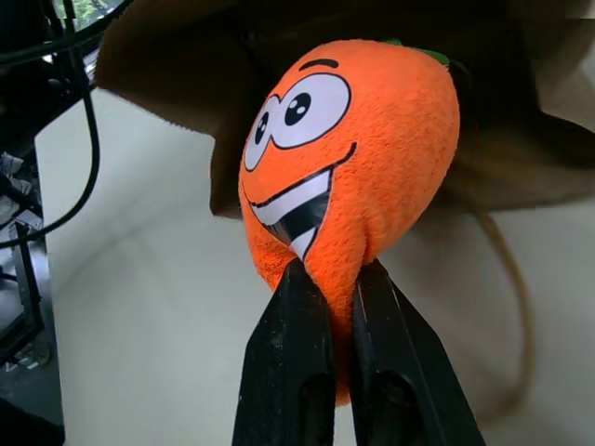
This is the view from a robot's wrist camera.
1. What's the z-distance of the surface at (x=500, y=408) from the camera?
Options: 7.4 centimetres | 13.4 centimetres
13.4 centimetres
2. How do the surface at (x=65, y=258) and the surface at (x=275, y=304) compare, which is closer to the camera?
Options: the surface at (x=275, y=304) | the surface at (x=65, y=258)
the surface at (x=275, y=304)
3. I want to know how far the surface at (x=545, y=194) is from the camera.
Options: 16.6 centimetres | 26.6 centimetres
16.6 centimetres
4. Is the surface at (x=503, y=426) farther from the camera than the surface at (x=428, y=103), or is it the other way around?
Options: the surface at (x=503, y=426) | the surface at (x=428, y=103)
the surface at (x=503, y=426)
